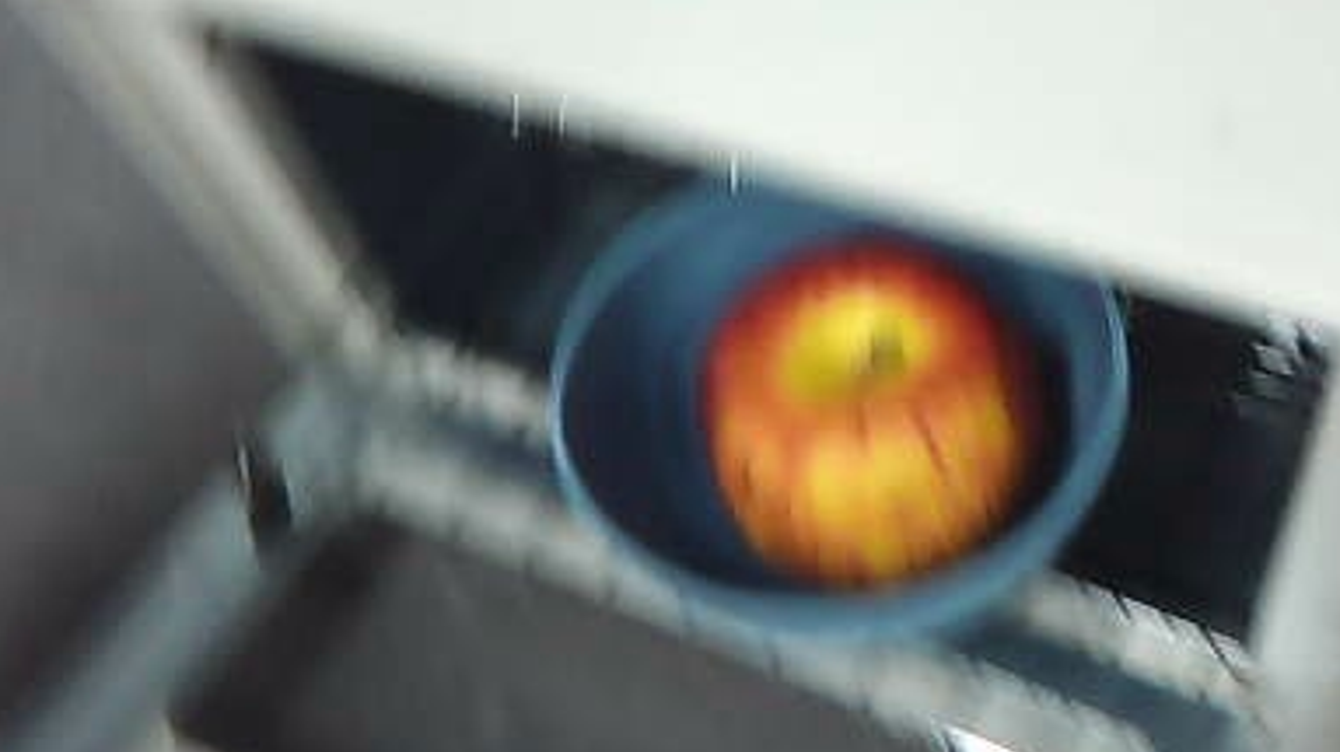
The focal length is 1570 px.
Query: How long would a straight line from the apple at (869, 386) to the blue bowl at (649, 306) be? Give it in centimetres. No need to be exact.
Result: About 6 cm.
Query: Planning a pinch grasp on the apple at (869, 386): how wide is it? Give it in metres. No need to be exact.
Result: About 0.07 m.
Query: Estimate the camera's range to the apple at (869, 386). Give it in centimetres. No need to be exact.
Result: About 31 cm.
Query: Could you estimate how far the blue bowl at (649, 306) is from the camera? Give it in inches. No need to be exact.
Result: About 14 in.
